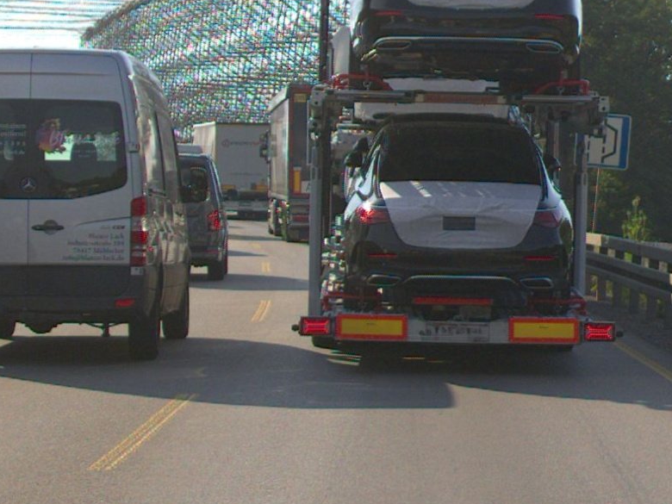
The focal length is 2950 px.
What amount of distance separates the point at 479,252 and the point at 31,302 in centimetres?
376

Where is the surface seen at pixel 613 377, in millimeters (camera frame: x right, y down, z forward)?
(2240, 1009, 23724)

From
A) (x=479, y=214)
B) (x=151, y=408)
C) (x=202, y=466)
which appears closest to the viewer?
(x=202, y=466)

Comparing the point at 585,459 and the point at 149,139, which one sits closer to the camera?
the point at 585,459

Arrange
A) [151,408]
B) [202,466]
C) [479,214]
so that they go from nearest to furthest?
[202,466], [151,408], [479,214]

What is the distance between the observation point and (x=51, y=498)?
14.2 metres

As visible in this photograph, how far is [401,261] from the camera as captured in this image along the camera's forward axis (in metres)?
22.9

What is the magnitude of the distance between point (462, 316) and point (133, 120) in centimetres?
328

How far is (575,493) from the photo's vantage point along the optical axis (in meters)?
14.5

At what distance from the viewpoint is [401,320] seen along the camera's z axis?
2321 centimetres

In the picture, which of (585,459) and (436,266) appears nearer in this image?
(585,459)

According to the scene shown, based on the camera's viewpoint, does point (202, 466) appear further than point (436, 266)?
No

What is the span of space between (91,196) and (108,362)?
5.93 ft

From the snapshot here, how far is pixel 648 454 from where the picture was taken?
16777 mm

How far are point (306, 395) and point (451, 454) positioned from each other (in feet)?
14.9

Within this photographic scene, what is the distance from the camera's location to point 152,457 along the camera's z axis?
1632 cm

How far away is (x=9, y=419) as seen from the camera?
61.6 feet

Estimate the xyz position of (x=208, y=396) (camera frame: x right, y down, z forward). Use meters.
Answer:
(-0.89, 1.01, 20.88)

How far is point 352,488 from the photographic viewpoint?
582 inches

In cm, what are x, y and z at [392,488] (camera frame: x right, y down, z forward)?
(28, 117, 1475)

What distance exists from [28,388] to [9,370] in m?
2.31

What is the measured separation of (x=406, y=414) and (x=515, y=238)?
155 inches

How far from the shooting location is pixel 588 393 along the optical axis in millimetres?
21855
